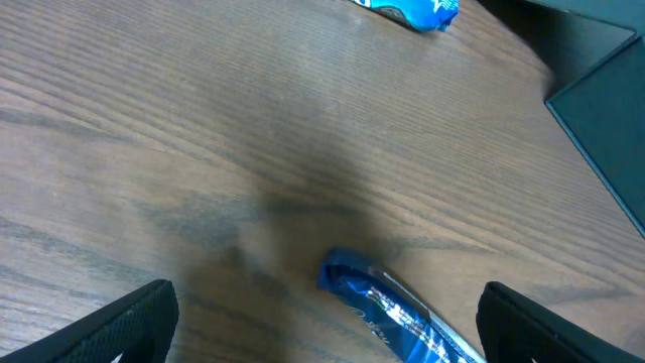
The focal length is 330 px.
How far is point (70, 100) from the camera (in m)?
0.199
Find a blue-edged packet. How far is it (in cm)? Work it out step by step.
Position in the image: (404, 323)
Endpoints: (379, 338), (415, 297)
Size in the image = √((415 - 379)² + (338 - 297)²) = 55 px
Physical size ≈ 3.2 cm
Distance = focal length × physical size / size in the image = 330 × 3.2 / 55 = 19.2 cm
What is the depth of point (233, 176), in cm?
20.5
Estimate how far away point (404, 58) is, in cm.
27.7
